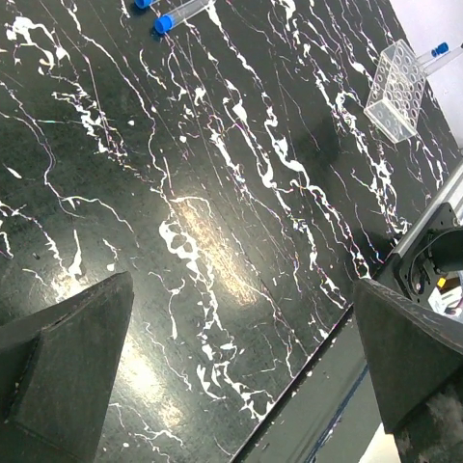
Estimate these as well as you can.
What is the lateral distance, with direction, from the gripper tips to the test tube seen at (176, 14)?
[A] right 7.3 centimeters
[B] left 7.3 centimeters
[B] left 7.3 centimeters
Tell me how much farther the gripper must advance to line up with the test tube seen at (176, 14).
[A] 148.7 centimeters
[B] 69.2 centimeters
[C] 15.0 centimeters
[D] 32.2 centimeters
[D] 32.2 centimeters
